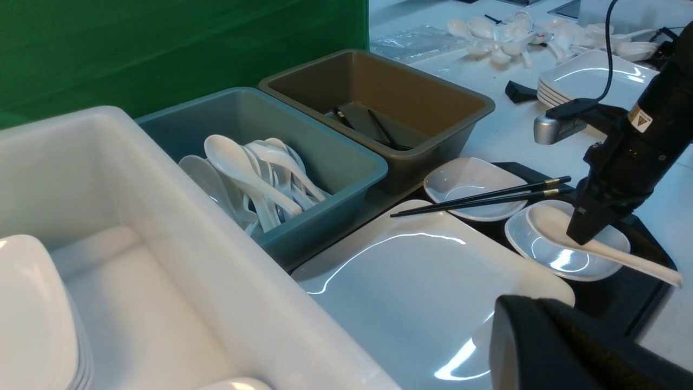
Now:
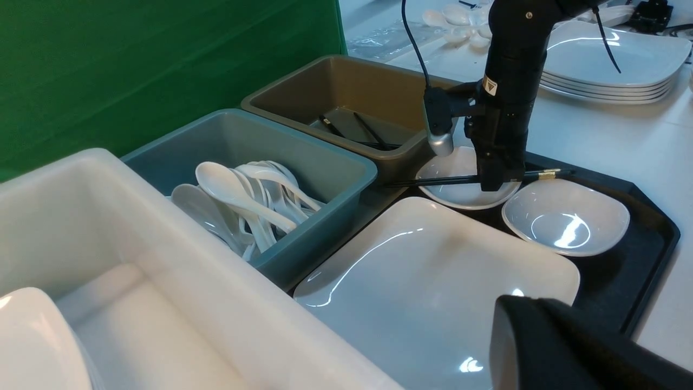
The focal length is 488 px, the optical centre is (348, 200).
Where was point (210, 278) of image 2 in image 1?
[212, 250]
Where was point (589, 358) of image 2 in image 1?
on the gripper
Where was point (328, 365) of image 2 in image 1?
[322, 351]
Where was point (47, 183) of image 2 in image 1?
[58, 133]
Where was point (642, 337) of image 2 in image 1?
hidden
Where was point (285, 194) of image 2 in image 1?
[291, 178]
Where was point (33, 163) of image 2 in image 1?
[45, 112]
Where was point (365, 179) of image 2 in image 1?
[375, 175]
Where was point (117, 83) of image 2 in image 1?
[140, 45]
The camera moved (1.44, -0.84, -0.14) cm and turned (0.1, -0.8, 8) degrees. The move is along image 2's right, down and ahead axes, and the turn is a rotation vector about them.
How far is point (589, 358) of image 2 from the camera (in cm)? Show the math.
In image 1: it moves with the camera, so can't triangulate
Depth: about 8.8 cm
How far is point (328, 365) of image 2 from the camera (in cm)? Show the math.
In image 1: (322, 351)
Lens distortion: small
Corrected for the turn = (322, 351) rotated by (-0.1, 0.8, -8) degrees = (350, 354)
Disparity in x = 350 - 328 = 22 px
Pixels from centre = 350 - 348 = 2 px
Depth = (focal length * move right - pixels from centre * move ahead) / disparity = (488 * 1.44 - 2 * (-0.14)) / 22 = (702.72 - (-0.28)) / 22 = 703 / 22 = 32.0 cm
